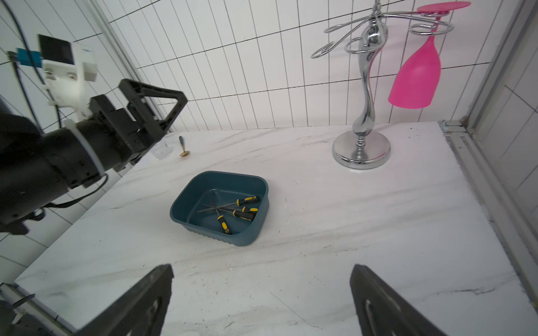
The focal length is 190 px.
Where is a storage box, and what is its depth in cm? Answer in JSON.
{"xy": [186, 190], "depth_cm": 53.0}
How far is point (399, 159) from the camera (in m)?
0.500
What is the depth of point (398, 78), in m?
0.427
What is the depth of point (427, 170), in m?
0.455
